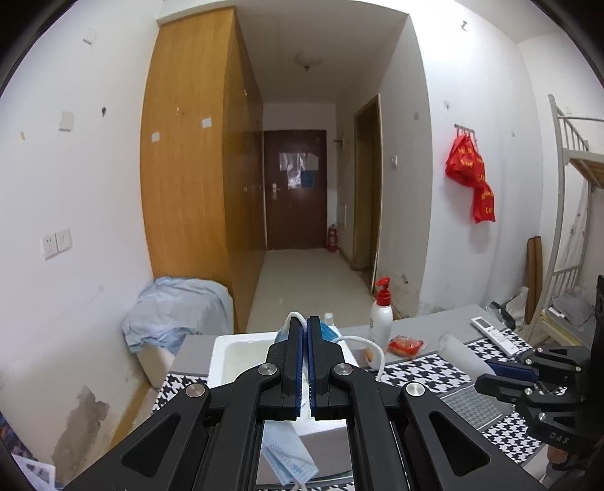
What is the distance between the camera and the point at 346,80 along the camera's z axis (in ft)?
7.574

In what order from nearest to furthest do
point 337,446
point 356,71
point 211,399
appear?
point 211,399, point 337,446, point 356,71

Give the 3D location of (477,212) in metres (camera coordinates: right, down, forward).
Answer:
(1.191, -0.345, 1.246)

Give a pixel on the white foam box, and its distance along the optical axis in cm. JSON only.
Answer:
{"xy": [234, 359], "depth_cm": 29.0}

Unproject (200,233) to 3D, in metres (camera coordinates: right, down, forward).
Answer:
(-0.635, -0.176, 1.325)

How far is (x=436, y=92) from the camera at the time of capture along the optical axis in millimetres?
1022

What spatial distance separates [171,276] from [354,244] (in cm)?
221.9

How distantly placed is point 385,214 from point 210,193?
58.45 inches

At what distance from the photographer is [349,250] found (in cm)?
321.2

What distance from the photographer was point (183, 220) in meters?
1.287

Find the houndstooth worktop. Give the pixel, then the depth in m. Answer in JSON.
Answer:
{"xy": [423, 372], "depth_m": 0.412}

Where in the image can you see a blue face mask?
(289,459)

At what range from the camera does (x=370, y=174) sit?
2624 millimetres

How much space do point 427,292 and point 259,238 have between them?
7.180 ft

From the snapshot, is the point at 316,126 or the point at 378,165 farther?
the point at 316,126

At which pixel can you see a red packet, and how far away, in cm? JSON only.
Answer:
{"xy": [406, 346], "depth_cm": 47.3}

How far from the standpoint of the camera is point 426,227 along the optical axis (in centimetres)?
135.8

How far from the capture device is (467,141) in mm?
1079

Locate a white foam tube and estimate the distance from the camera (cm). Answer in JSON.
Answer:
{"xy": [459, 355], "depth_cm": 13.6}

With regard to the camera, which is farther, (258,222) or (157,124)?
(258,222)

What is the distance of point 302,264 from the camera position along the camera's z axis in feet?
10.716

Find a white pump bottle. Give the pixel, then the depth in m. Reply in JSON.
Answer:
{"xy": [380, 319], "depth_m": 0.408}

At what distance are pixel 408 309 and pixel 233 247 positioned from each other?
1.365m
